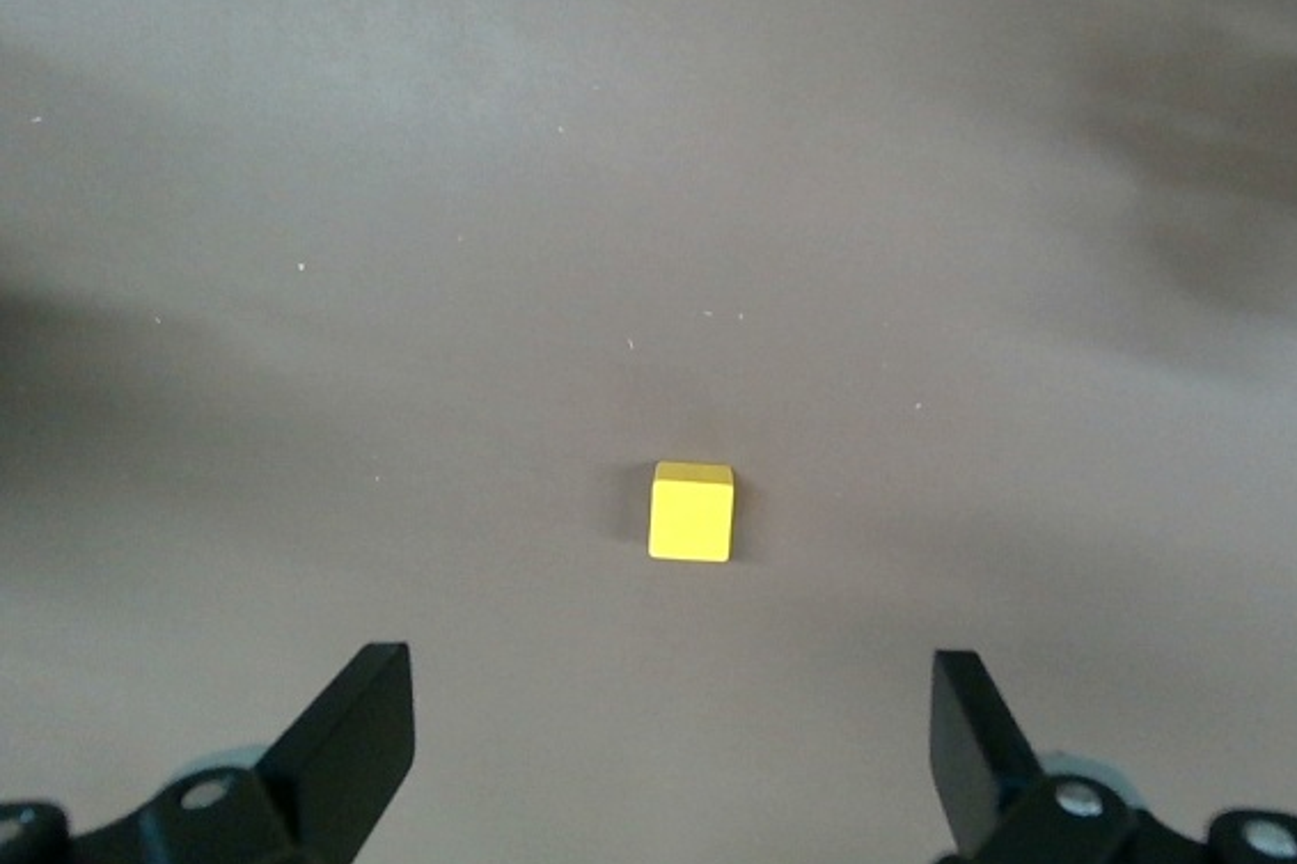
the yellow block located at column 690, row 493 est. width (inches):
2.0
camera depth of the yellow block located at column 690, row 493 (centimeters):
54.8
